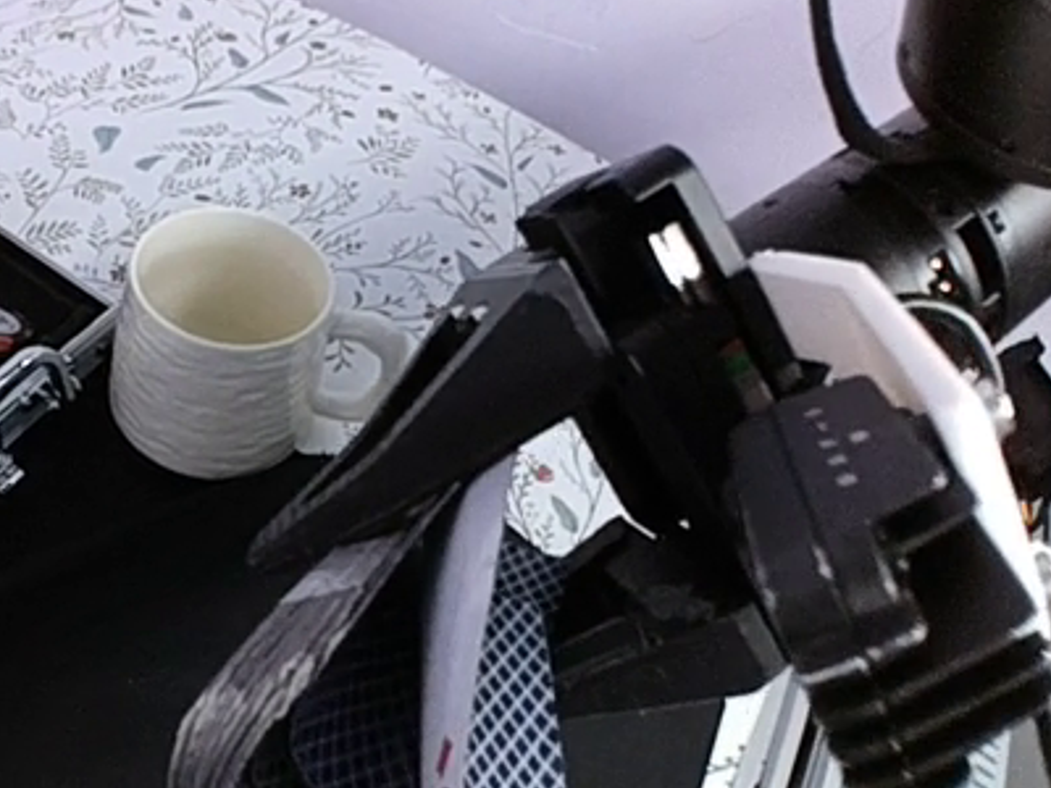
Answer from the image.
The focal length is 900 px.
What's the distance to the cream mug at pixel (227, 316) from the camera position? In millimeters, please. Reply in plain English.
The cream mug at pixel (227, 316) lies at roughly 406 mm from the camera.
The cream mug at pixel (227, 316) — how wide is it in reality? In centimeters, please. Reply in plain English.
A grasp on the cream mug at pixel (227, 316) requires a jaw opening of about 12 cm.
